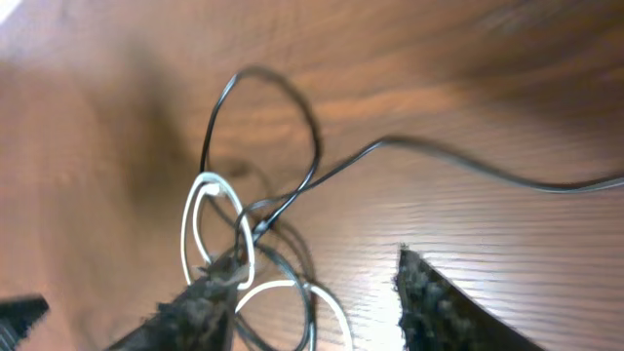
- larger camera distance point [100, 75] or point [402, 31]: point [100, 75]
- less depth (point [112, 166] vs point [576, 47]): point [576, 47]
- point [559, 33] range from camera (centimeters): 16.4
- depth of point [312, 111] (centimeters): 24.7
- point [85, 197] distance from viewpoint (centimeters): 45.4
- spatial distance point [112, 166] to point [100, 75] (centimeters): 12.4
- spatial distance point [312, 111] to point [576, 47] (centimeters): 16.1
